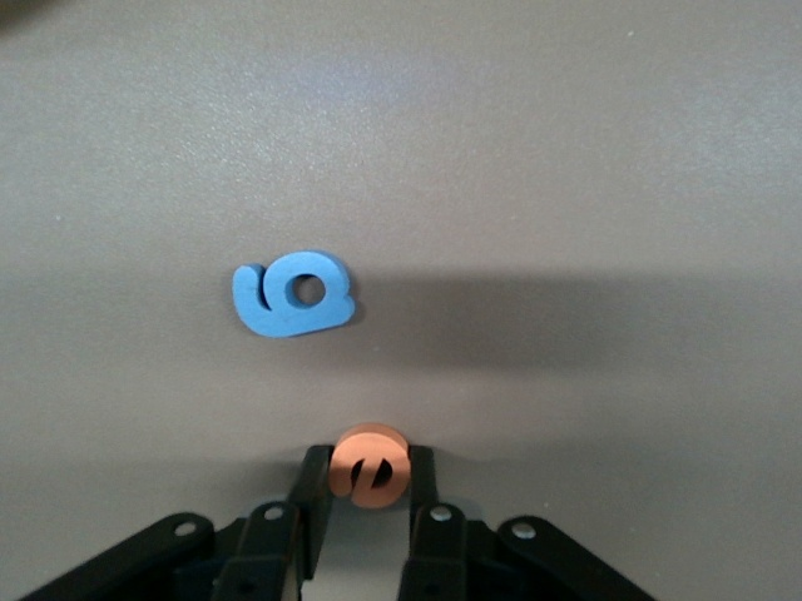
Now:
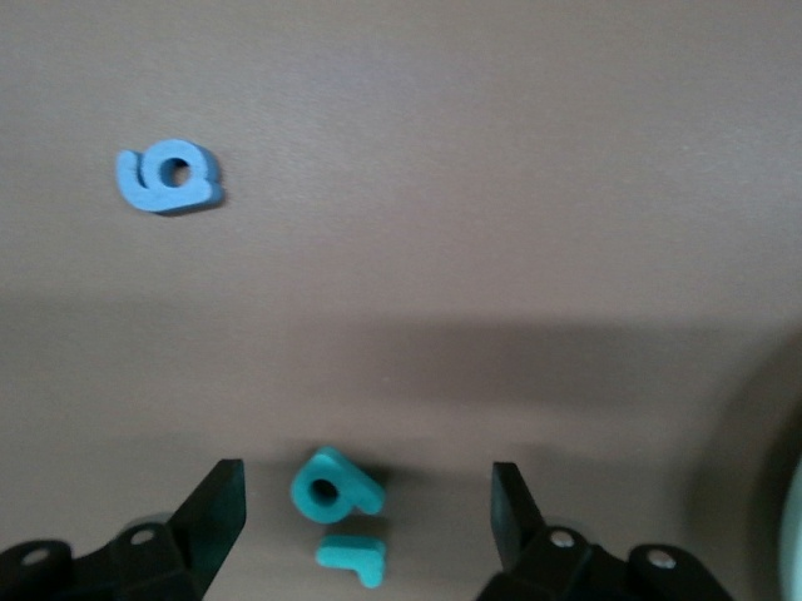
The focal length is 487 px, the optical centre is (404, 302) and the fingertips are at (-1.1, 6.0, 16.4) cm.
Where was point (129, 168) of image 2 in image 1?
[248, 287]
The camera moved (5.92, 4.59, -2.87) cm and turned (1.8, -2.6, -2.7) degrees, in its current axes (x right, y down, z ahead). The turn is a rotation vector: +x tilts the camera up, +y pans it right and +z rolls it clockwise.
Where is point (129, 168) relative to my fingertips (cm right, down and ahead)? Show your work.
In image 1: (248, 287)
Lens distortion: small
Corrected for the turn = (248, 287) rotated by (-1.8, 2.6, 2.7) degrees = (273, 296)
Shift in x = 273 − 129 = 144 px
Pixels from centre = 273 − 404 = -131 px
Depth = (focal length × move right − pixels from centre × move ahead) ÷ shift = (487 × 5.92 − (-131) × (-2.87)) ÷ 144 = (2883.04 − 375.97) ÷ 144 = 2507.07 ÷ 144 = 17.4 cm
Right of the camera = (x − centre x) × depth ÷ focal length = (129 − 404) × 17.4 ÷ 487 = -9.8 cm
Down from the camera = (y − centre y) × depth ÷ focal length = (168 − 302) × 17.4 ÷ 487 = -4.8 cm
From the fingertips = (right, down, depth) − fingertips = (-9.8, -4.8, 17.4) − (-1.1, 6.0, 16.4) = (-8.7, -10.8, 1.0) cm
Is that point where the fingertips would close? no
